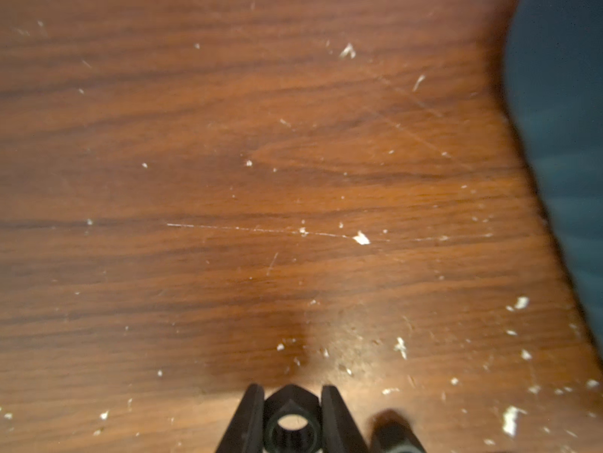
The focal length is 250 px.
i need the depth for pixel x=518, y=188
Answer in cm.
11.6 cm
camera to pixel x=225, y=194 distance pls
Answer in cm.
10.0 cm
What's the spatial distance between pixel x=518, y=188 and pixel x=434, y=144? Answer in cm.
4.2 cm
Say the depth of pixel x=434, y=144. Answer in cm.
11.0 cm
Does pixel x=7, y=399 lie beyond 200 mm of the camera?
No
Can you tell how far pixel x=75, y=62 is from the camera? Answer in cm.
9.1 cm
